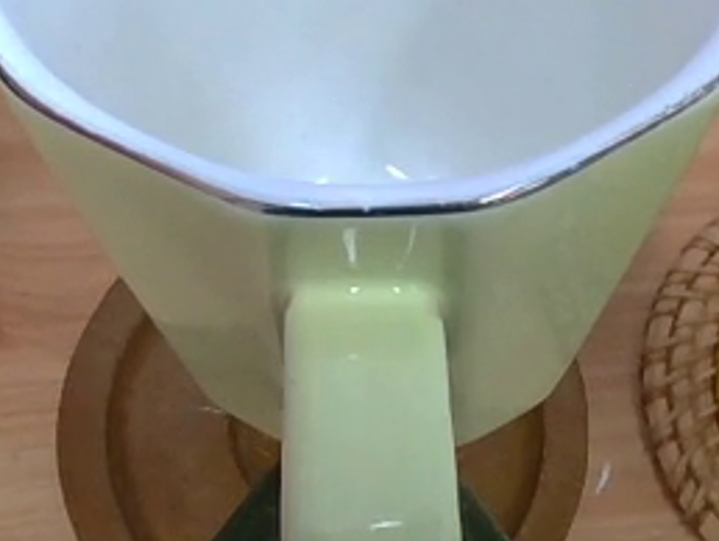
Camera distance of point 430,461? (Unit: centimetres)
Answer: 10.5
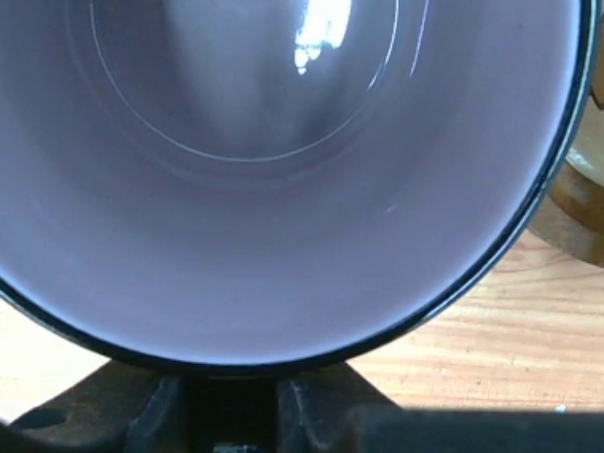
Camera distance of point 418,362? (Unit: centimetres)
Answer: 19.7
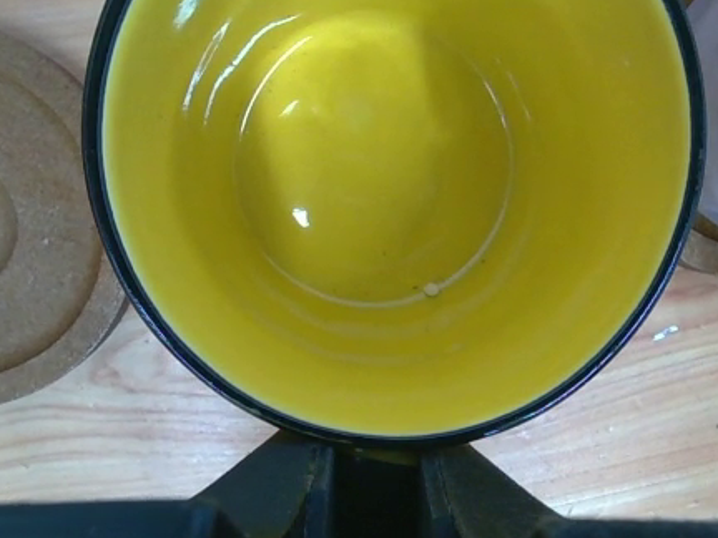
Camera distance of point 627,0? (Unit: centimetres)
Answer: 9.3
